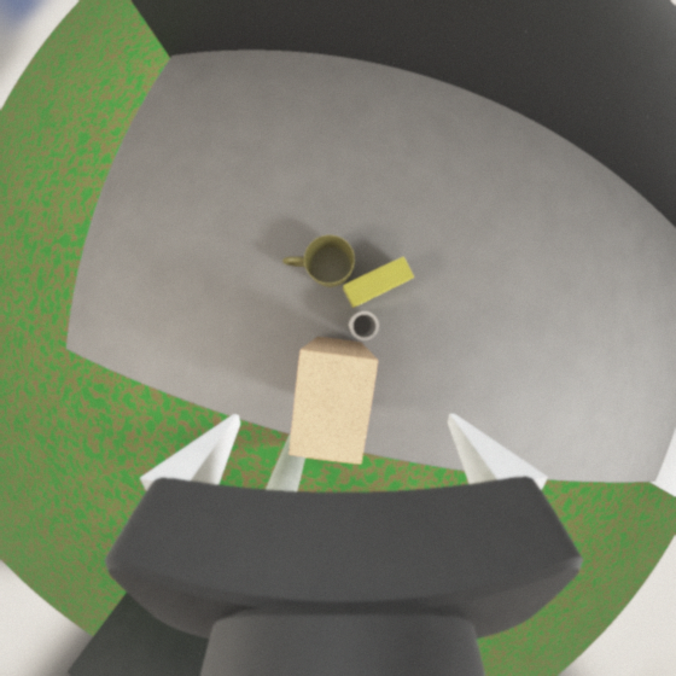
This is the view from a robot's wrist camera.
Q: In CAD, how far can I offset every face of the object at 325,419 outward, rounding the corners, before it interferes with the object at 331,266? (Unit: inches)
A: About 3.3 inches.
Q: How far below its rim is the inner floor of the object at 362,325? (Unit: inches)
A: About 2.8 inches.
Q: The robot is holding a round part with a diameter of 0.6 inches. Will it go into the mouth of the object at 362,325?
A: Yes.
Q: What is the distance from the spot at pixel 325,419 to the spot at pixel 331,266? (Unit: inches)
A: About 11.8 inches.
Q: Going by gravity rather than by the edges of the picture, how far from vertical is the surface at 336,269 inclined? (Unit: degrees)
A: About 90°.
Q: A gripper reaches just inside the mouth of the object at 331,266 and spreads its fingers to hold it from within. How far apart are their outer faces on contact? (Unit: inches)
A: About 2.9 inches.
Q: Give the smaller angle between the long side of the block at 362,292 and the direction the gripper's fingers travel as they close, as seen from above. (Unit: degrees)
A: About 26°.
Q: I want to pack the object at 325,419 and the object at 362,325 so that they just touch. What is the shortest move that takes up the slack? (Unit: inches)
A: About 0.3 inches.
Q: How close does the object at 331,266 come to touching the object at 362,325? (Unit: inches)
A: About 2.1 inches.
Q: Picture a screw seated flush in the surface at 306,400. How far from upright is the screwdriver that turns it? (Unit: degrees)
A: About 0°.
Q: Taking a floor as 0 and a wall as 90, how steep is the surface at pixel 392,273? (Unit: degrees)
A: About 0°.
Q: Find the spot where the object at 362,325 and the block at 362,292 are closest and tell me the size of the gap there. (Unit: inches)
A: About 0.4 inches.
